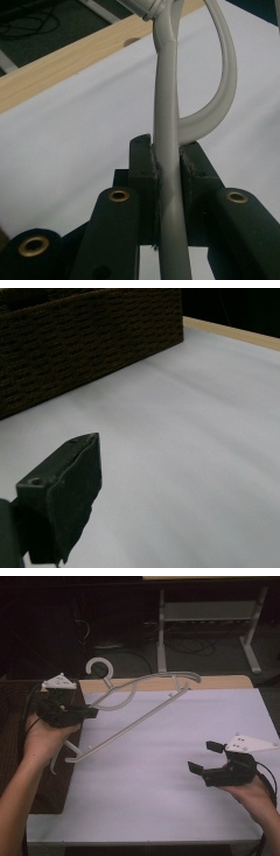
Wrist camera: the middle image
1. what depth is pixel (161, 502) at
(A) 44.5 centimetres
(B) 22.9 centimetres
(B) 22.9 centimetres
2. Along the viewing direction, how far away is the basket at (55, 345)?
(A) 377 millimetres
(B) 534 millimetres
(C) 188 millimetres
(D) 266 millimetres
(A) 377 millimetres
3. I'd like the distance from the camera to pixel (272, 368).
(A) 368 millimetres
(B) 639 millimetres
(A) 368 millimetres
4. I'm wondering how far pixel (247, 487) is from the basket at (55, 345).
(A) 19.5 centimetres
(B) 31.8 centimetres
(B) 31.8 centimetres
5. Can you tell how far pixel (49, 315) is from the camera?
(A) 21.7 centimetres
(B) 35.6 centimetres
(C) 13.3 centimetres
(B) 35.6 centimetres
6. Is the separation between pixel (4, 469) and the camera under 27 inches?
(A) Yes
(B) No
(A) Yes
